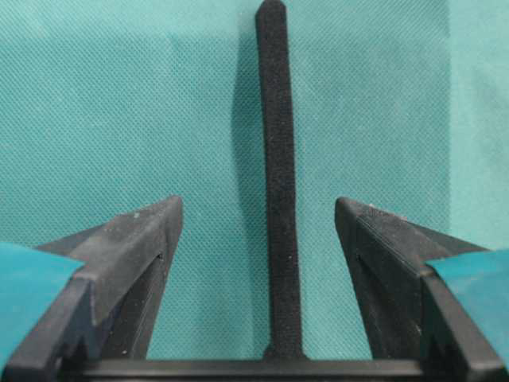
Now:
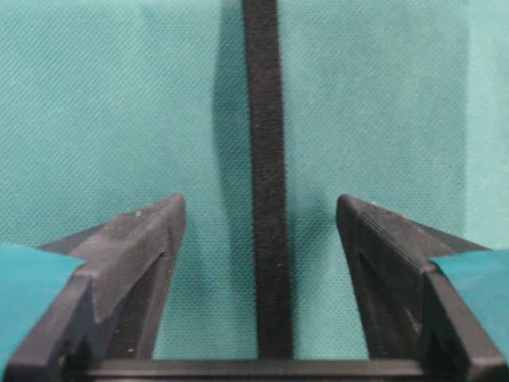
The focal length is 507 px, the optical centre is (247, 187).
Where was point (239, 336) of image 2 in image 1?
[254, 318]
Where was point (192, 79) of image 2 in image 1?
[214, 99]
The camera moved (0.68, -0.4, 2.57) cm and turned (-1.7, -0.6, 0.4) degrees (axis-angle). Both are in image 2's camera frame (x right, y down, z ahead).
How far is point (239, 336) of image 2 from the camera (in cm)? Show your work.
In image 1: (254, 318)
Lens distortion: small
With the camera's turn undone = (254, 318) rotated by (1.7, 0.6, -0.4) degrees = (260, 302)
Shift in y = 302 - 336 = -34 px
Pixels from centre = 302 - 187 = 115 px
Depth = (focal length × move down - pixels from centre × move ahead) / shift = (507 × (-0.4) - 115 × 2.57) / (-34) = (-202.8 - 295.55) / (-34) = -498.35 / (-34) = 14.7 cm
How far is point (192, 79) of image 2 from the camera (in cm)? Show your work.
In image 1: (214, 99)
Lens distortion: small
With the camera's turn undone = (214, 99) rotated by (1.7, 0.6, -0.4) degrees = (218, 84)
Shift in x = 218 - 192 = 26 px
Pixels from centre = 218 - 247 = -29 px
Depth = (focal length × move right - pixels from centre × move ahead) / shift = (507 × 0.68 - (-29) × 2.57) / 26 = (344.76 - (-74.53)) / 26 = 419.29 / 26 = 16.1 cm
